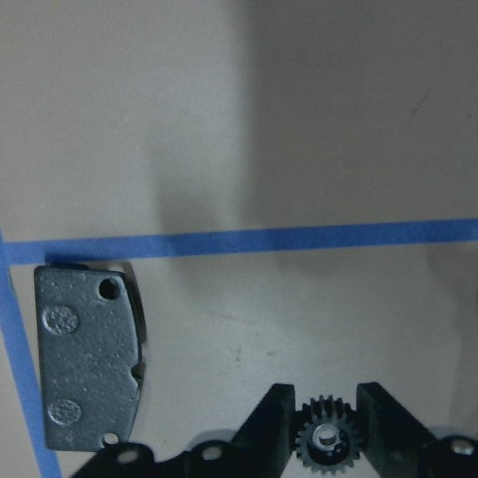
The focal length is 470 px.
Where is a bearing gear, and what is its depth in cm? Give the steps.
Pixel: (329, 438)
Endpoints: (301, 429), (361, 441)
Size in the image = √((361 − 301)² + (441 − 429)²) = 61 px
Physical size ≈ 1.8 cm
Distance = focal length × physical size / size in the image = 470 × 1.8 / 61 = 13.9 cm
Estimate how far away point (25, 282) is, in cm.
19.9
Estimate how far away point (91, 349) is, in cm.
19.7
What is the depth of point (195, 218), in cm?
19.3
